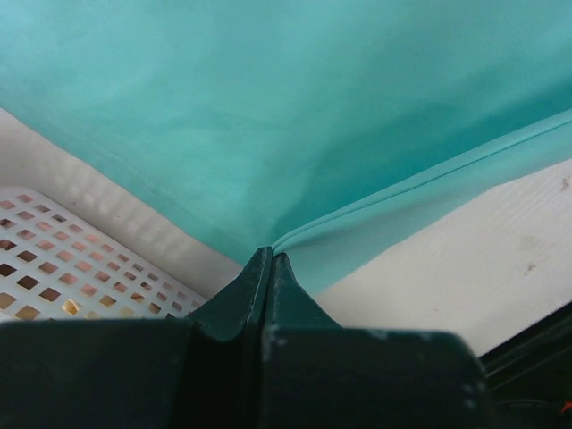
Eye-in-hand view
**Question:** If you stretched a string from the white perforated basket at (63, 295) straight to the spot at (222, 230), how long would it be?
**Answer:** about 0.09 m

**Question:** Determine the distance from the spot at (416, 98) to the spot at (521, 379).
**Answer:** about 0.20 m

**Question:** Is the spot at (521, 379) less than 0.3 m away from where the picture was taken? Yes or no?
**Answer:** yes

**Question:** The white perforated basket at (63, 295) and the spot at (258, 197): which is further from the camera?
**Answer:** the spot at (258, 197)

